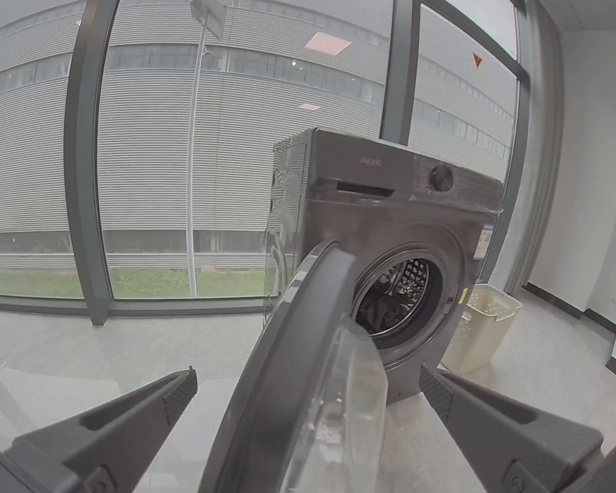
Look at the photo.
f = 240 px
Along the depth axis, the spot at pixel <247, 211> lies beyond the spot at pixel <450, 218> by 61.3 cm.
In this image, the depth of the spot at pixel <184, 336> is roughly 97.8 cm.
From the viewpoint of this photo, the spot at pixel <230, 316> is 118.0 cm away.
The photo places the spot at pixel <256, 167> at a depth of 107.1 cm.
